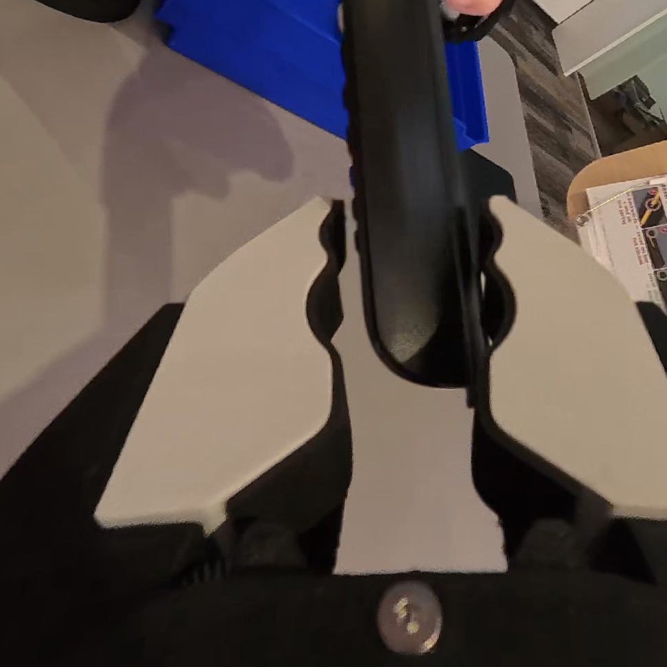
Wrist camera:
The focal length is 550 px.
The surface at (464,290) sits 4.3 in from the camera.
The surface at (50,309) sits 13.3 in from the camera.
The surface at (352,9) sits 4.4 in from the camera.
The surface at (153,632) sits 2.3 in from the camera.
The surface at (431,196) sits 4.2 in from the camera.
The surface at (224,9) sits 14.7 in from the camera.
